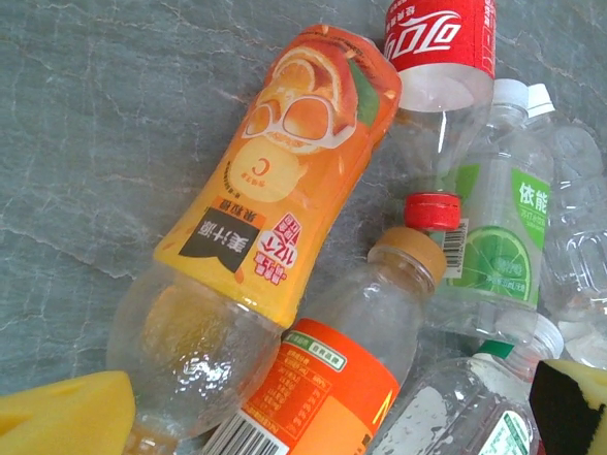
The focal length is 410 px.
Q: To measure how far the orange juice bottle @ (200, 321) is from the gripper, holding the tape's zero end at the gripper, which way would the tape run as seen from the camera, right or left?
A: left
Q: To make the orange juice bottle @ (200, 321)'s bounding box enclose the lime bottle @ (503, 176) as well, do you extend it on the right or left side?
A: right
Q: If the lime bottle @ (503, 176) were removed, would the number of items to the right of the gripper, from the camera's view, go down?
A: yes
